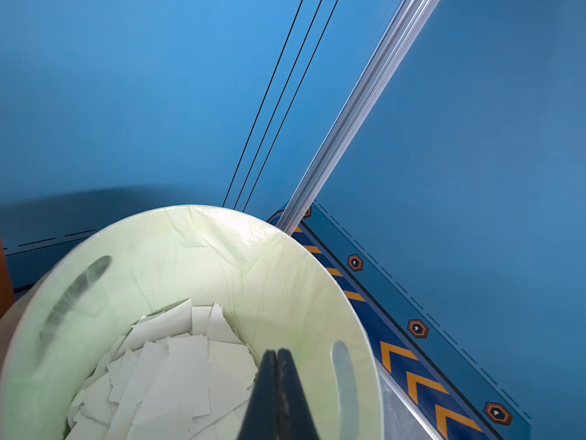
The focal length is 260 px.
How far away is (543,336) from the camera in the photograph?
49.5 centimetres

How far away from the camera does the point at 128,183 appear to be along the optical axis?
0.343 m

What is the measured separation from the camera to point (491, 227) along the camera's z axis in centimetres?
51.0

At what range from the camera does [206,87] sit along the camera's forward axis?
1.087 feet

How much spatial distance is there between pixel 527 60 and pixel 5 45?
66.3cm

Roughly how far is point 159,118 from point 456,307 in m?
0.643

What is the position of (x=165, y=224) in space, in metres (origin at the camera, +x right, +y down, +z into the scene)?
(-0.129, 0.004, 0.254)

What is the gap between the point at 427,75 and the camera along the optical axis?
0.527 metres

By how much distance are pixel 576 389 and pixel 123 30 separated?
821mm

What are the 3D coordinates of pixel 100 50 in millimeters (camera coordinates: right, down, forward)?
(-178, -147, 229)

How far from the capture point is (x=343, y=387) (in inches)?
10.06

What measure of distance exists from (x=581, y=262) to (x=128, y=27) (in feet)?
2.282

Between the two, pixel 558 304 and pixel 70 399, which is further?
pixel 558 304

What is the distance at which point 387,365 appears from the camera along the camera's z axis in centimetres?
69.4

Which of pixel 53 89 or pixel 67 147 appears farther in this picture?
pixel 67 147

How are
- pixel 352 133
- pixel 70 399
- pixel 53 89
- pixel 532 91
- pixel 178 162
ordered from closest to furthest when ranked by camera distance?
1. pixel 53 89
2. pixel 70 399
3. pixel 178 162
4. pixel 532 91
5. pixel 352 133

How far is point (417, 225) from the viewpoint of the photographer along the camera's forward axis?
1.933 feet

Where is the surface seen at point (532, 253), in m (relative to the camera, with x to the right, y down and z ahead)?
(0.420, 0.055, 0.481)

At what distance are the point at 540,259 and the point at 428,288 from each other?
19.5cm

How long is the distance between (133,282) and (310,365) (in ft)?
0.713

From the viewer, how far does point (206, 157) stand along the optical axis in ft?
1.361

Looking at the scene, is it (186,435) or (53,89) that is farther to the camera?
(186,435)

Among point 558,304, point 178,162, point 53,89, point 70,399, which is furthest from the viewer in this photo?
point 558,304
